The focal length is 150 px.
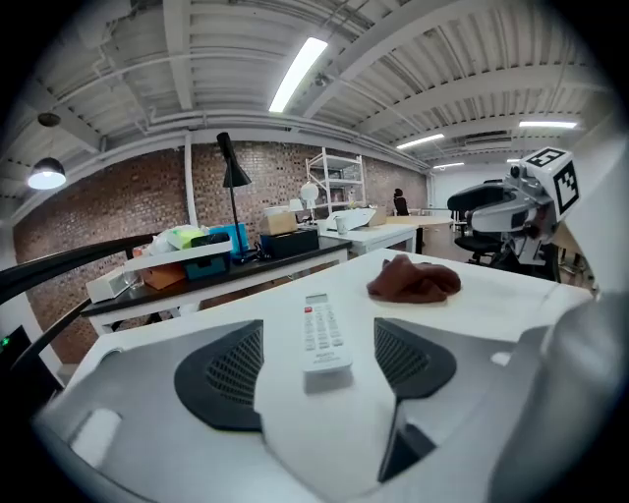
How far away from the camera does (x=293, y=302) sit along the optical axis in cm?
24.9

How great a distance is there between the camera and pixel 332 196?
3.094 metres

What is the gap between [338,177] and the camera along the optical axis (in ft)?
10.771

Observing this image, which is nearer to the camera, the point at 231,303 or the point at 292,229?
the point at 231,303

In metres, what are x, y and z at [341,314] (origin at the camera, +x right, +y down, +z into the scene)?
(0.034, 0.097, 0.206)

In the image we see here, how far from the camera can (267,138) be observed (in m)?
2.297

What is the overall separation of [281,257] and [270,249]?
56 mm

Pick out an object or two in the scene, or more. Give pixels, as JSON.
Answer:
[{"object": "remote", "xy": [322, 333]}]

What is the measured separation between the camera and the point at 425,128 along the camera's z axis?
2797 mm

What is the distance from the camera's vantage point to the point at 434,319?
15.8cm

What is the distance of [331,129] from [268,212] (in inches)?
105.92

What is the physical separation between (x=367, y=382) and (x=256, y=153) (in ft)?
9.966

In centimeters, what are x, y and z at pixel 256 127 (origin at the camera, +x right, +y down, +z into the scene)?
(-112.3, -220.3, 213.6)

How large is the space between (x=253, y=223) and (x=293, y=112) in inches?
86.31

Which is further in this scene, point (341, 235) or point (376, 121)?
point (376, 121)

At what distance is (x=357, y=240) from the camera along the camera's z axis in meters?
0.679

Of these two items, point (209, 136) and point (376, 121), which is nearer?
point (209, 136)

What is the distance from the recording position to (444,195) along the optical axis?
4621mm
